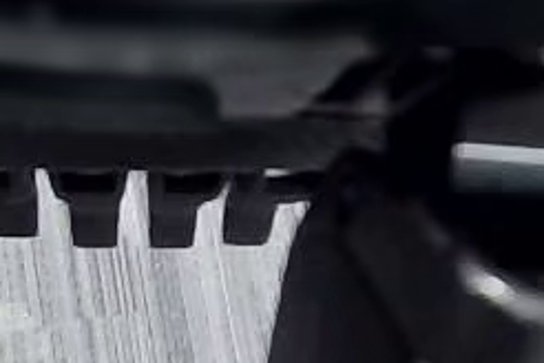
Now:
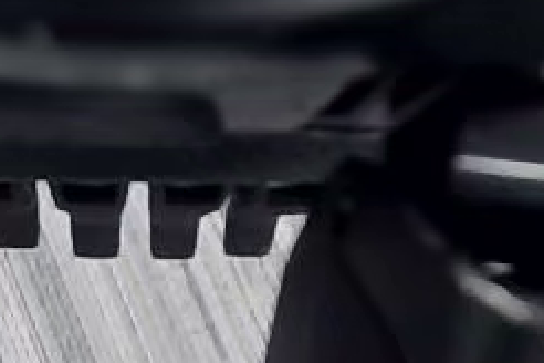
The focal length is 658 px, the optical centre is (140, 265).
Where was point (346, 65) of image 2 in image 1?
on the gripper
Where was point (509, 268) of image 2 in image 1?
on the gripper
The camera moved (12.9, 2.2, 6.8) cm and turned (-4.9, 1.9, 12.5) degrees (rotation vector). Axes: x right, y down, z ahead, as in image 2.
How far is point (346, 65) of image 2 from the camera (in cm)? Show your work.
Match in image 1: it moves with the camera, so can't triangulate
Depth: about 4.6 cm
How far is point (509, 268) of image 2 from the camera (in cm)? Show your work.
Match in image 1: it moves with the camera, so can't triangulate
Depth: about 4.5 cm
